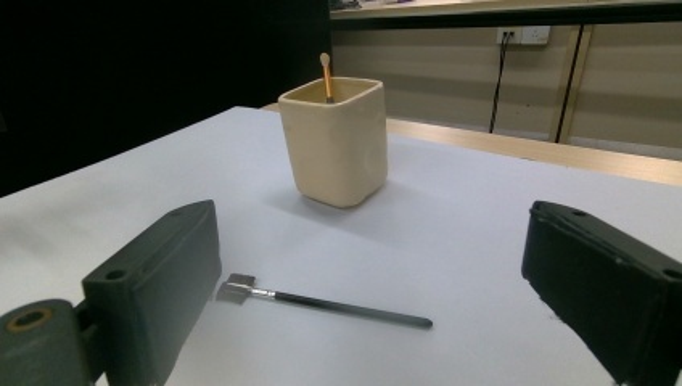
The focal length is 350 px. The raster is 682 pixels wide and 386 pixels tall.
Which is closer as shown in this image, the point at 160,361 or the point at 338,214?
the point at 160,361

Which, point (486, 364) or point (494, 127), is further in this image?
point (494, 127)

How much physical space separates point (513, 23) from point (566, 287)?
3.595 feet

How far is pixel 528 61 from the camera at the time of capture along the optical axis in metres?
1.312

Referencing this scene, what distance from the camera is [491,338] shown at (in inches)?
8.55

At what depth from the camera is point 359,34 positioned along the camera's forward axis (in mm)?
1662

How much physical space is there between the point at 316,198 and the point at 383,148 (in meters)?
0.087

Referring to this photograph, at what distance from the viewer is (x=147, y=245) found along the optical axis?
0.070 metres

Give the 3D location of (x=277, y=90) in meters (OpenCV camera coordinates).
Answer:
(-0.248, -0.398, 1.380)

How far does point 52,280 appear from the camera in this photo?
31.2 centimetres

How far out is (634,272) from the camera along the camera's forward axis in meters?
0.063

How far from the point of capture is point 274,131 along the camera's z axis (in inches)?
22.45

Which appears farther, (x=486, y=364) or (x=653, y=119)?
(x=653, y=119)

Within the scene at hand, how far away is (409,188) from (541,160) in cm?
18.7

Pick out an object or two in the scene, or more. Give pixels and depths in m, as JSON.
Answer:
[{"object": "brush", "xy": [322, 303], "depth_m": 0.254}]

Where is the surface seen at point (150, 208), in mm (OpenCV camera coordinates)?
(-221, 19, 405)

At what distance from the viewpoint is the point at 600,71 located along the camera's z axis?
1211 millimetres
